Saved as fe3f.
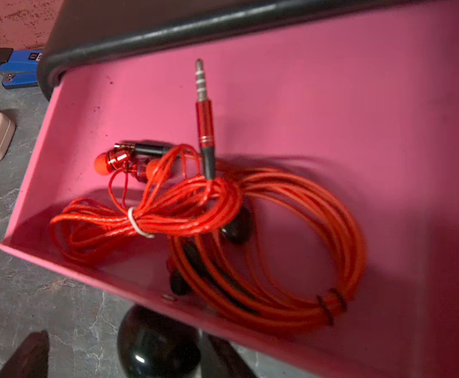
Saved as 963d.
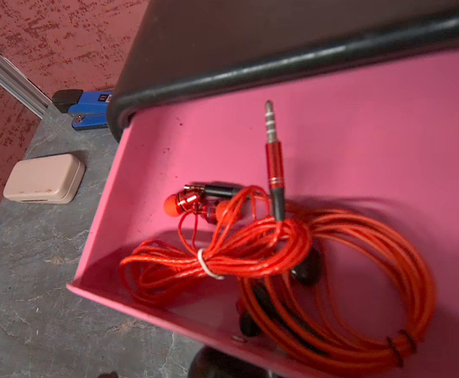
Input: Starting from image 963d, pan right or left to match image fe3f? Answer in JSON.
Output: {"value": "right"}
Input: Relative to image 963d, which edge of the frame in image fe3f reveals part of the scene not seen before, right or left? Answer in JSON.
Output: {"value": "right"}
